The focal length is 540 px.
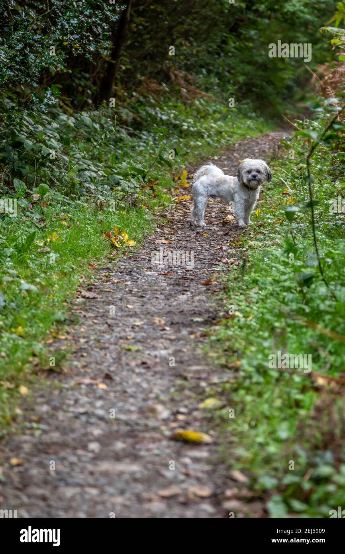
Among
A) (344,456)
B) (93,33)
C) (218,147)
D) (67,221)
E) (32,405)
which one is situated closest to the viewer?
(344,456)

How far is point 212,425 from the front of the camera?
3.67 meters

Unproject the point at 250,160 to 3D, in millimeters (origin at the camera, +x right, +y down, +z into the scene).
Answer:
(1197, -1798, 8258)

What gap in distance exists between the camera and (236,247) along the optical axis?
7.71m

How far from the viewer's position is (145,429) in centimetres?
369

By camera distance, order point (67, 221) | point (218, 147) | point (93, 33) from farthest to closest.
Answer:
point (218, 147), point (93, 33), point (67, 221)

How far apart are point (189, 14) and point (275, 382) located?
16.3 meters

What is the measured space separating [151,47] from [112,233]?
9.97 m

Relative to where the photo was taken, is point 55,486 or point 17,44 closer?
point 55,486

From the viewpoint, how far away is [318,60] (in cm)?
2500

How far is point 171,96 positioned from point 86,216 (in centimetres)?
978

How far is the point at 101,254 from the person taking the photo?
7.06 metres

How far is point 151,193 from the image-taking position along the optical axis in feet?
32.5

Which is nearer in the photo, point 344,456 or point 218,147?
point 344,456

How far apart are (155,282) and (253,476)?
3584mm

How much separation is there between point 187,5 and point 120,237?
480 inches

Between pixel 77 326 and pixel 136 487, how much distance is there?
226cm

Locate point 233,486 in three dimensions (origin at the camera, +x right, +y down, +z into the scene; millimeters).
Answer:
(355, 1220, 3135)

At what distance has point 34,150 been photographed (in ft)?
28.0

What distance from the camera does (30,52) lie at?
827cm

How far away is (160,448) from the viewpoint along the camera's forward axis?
3488 mm

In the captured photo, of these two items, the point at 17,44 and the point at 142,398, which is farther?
the point at 17,44

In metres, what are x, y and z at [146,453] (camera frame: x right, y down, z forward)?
(-0.17, 1.13, 3.44)
